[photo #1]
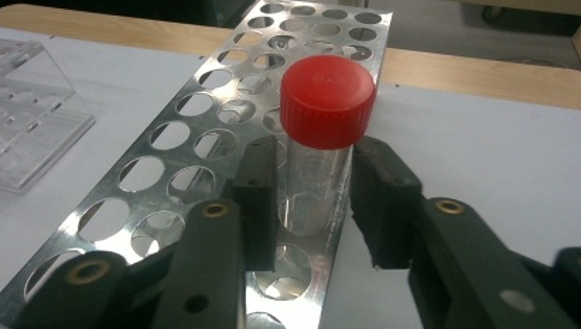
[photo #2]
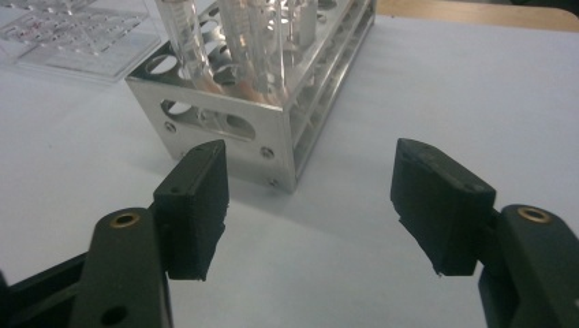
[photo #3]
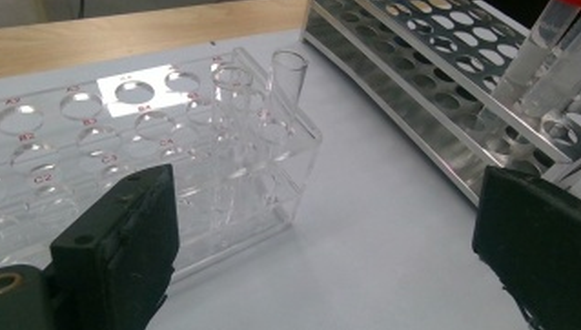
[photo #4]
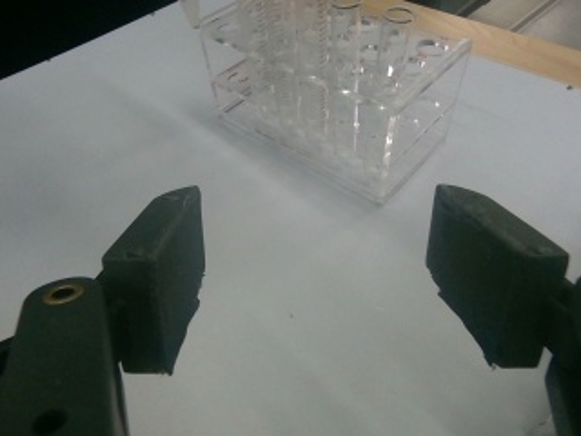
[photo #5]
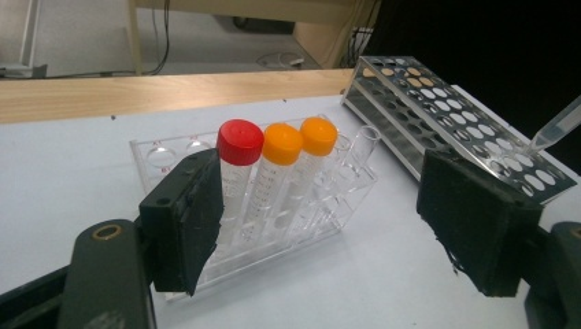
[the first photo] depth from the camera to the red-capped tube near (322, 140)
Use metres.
0.065 meters

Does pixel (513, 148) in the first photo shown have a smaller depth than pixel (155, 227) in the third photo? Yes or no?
no

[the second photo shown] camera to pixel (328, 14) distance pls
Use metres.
0.197 meters

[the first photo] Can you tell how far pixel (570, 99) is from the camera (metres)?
0.293 meters

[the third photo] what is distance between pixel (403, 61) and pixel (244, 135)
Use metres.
0.172 meters

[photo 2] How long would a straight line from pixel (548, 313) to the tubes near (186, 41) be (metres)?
0.184 meters

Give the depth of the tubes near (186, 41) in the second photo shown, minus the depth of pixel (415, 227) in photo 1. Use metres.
0.093 meters

